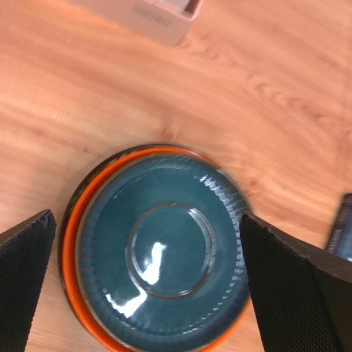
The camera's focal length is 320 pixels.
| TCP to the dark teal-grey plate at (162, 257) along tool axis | 21 mm |
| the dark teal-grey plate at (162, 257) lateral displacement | 10 mm right |
